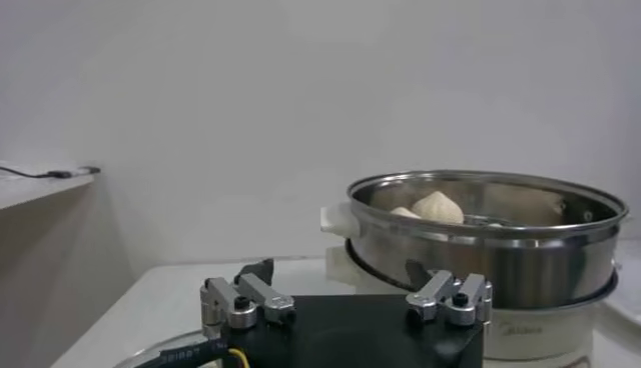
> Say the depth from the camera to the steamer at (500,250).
10.7 in
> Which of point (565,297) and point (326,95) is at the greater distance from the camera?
point (326,95)
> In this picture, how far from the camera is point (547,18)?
26.0 in
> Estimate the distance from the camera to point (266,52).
25.4 in
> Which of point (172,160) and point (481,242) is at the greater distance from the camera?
point (172,160)
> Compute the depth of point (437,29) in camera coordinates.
25.7 in
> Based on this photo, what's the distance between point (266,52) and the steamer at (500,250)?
21.8 in
